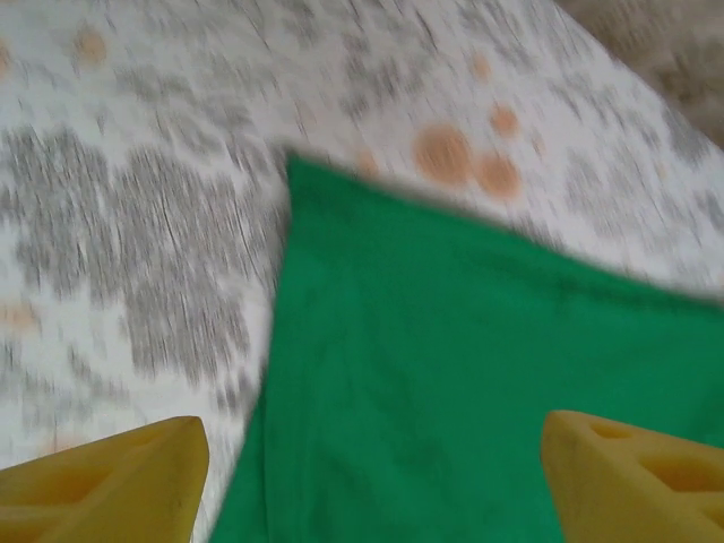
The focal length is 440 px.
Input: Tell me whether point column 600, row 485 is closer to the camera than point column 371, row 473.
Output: Yes.
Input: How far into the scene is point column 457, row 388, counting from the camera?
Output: 10.1 inches.
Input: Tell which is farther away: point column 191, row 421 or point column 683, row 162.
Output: Point column 683, row 162.
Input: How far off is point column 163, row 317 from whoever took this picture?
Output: 8.3 inches.
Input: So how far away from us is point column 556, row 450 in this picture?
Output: 3.4 inches.
